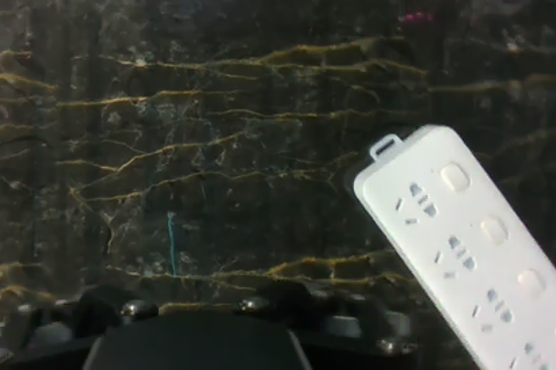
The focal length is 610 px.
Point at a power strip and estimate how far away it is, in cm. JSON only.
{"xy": [433, 199], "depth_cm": 39.7}
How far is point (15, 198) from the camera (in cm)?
42.5
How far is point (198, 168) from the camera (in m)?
0.425
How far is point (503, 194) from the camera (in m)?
0.427
